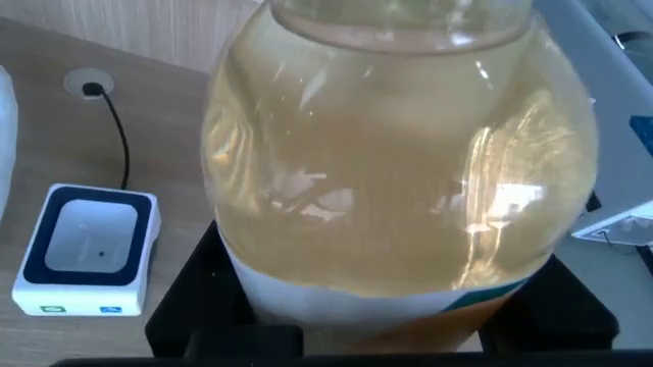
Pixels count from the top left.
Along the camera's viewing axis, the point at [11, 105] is 33 centimetres out.
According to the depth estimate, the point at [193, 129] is 46 centimetres from the camera.
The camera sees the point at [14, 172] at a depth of 35 centimetres.
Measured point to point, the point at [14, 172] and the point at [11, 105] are 8 centimetres apart.
